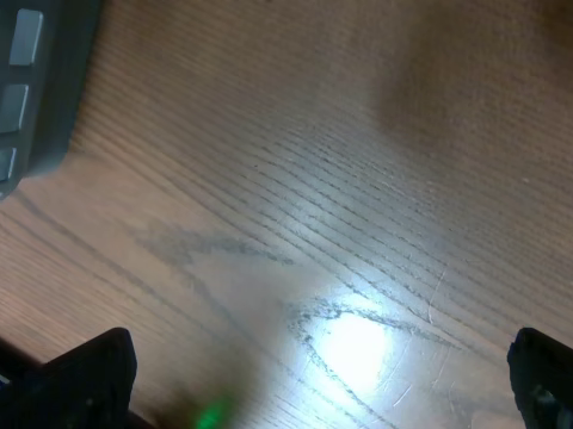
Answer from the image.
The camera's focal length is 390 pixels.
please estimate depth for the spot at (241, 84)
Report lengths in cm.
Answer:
about 21.5 cm
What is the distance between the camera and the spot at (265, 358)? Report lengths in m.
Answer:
about 0.263 m
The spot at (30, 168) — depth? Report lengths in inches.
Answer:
about 9.7 in
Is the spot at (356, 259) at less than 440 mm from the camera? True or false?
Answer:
true
